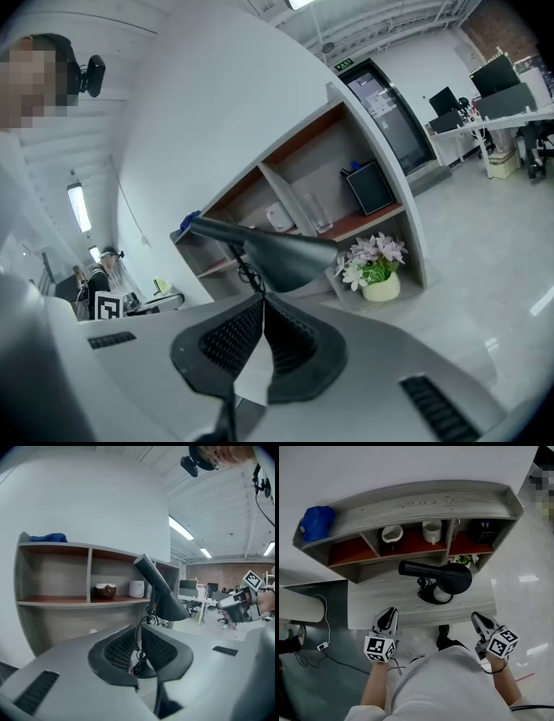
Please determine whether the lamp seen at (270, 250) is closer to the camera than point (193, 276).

Yes

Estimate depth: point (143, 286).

1.992 m

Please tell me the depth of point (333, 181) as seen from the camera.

0.434 m

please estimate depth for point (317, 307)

0.080 m

